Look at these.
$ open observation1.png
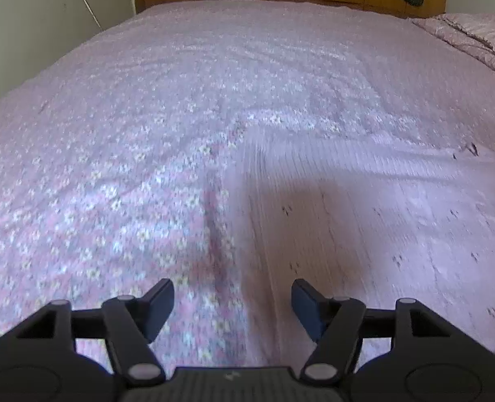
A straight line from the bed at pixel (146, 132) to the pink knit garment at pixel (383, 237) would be 267 millimeters long.
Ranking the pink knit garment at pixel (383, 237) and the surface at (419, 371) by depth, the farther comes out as the pink knit garment at pixel (383, 237).
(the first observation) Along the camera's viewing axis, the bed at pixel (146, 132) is 325 millimeters out.
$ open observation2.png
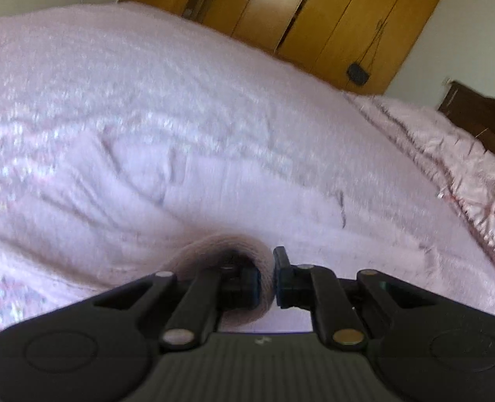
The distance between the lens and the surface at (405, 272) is 344 millimeters.
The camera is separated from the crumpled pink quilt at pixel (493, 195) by 751 millimeters.
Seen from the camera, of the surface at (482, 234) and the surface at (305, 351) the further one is the surface at (482, 234).
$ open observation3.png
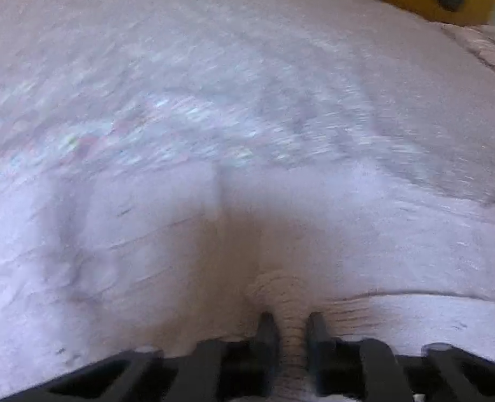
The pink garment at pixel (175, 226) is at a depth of 190 millimeters.
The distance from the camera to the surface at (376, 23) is 793 millimeters.
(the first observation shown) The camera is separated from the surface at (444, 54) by 703 millimeters.
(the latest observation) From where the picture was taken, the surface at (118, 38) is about 368 millimeters away.
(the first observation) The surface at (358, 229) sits 225 millimeters from the camera.
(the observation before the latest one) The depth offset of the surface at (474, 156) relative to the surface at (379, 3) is -1126 millimeters.
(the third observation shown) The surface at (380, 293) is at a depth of 195 millimeters.
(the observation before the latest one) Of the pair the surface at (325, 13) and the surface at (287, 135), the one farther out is the surface at (325, 13).
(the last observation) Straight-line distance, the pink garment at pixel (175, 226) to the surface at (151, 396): 116 millimeters.
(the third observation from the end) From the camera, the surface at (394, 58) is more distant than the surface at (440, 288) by 390 millimeters.
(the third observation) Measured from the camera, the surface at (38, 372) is 124 millimeters away.
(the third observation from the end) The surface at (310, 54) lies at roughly 535 millimeters from the camera.
